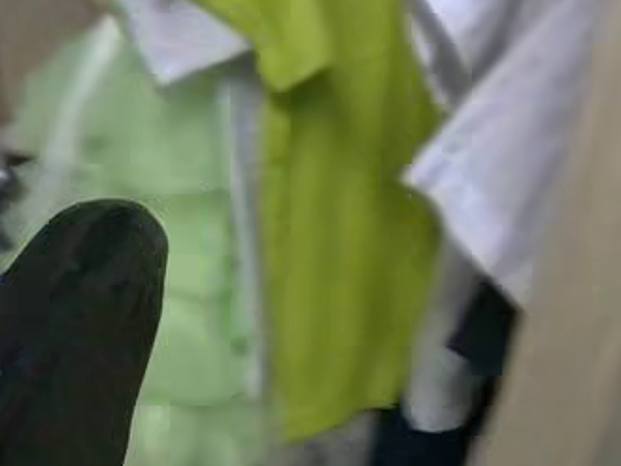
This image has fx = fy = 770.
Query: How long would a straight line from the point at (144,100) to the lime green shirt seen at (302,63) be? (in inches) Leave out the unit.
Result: 5.8
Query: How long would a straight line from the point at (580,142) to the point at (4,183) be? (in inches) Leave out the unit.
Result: 32.0
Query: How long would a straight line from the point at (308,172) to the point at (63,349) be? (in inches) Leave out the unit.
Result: 17.3
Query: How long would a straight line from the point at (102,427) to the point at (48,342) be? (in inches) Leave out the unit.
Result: 0.7
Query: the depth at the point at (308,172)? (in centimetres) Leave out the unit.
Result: 50.7
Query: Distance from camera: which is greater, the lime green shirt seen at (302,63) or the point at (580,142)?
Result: lime green shirt seen at (302,63)
